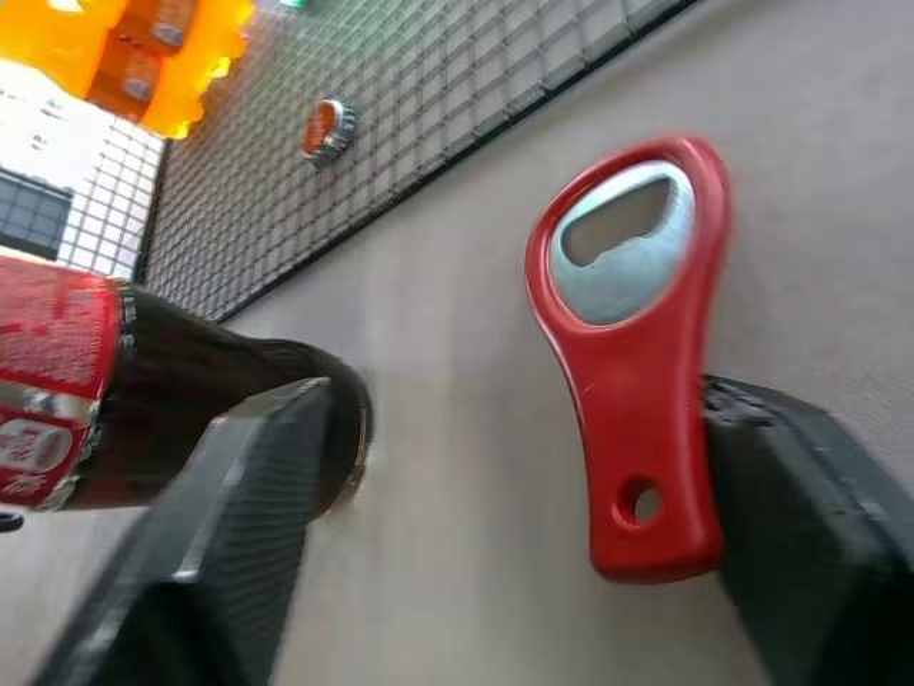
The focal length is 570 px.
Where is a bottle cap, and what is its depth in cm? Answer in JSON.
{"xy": [327, 129], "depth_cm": 21.8}
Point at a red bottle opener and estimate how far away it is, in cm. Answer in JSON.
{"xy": [629, 358], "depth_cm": 9.5}
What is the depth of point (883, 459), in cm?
8.0
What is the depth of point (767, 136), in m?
0.10
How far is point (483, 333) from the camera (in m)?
0.15
